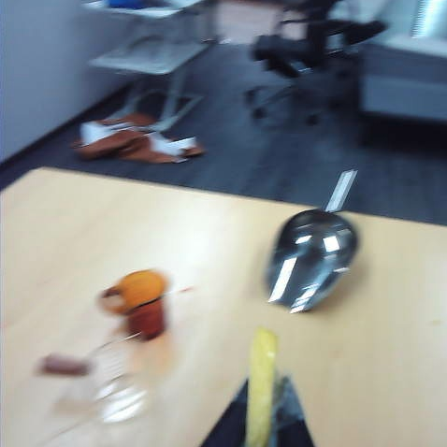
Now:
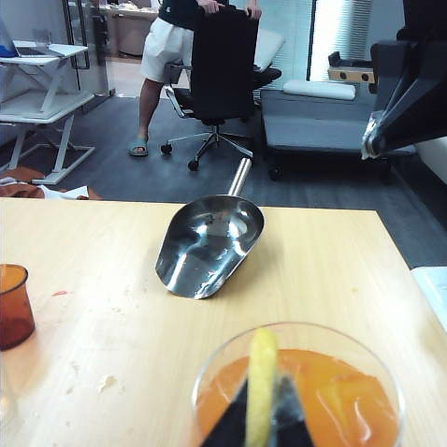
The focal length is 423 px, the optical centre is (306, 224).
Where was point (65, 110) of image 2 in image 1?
[179, 61]
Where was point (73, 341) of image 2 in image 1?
[198, 337]
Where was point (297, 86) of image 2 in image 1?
[402, 43]
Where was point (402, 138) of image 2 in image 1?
moved
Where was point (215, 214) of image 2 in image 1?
[315, 227]
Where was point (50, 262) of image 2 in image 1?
[179, 256]
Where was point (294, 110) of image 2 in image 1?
[394, 71]
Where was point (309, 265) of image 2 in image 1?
[395, 288]
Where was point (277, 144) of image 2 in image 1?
[373, 110]
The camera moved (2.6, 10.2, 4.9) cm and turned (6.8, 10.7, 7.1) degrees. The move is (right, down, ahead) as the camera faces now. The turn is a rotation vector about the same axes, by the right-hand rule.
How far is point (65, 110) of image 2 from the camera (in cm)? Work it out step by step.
Same point in image 1: (179, 61)
Lens distortion: small
Corrected for the turn = (179, 61) rotated by (-6.8, -10.7, -7.1) degrees = (76, 128)
Disparity in y = 128 - 110 = 18 px
Pixels from centre = 128 - 224 = -96 px
Depth = (focal length * move down - pixels from centre * move ahead) / disparity = (423 * 10.2 - (-96) * 4.9) / 18 = (4314.6 - (-470.4)) / 18 = 4785 / 18 = 265.8 cm
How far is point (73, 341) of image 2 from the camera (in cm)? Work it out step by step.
Same point in image 1: (198, 337)
Lens distortion: small
Corrected for the turn = (198, 337) rotated by (-6.8, -10.7, -7.1) degrees = (122, 422)
Disparity in y = 422 - 341 = 81 px
Pixels from centre = 422 - 224 = 198 px
Depth = (focal length * move down - pixels from centre * move ahead) / disparity = (423 * 10.2 - 198 * 4.9) / 81 = (4314.6 - 970.2) / 81 = 3344.4 / 81 = 41.3 cm
